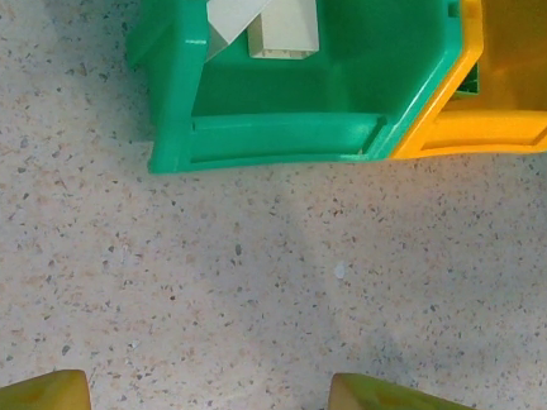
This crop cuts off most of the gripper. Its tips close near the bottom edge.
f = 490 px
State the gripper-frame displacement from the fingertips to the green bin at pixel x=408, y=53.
8.5 cm to the right, then 4.0 cm up, then 15.5 cm forward.
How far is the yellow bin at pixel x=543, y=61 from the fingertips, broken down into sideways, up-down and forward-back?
19.1 cm to the right, then 2.6 cm up, then 22.6 cm forward.
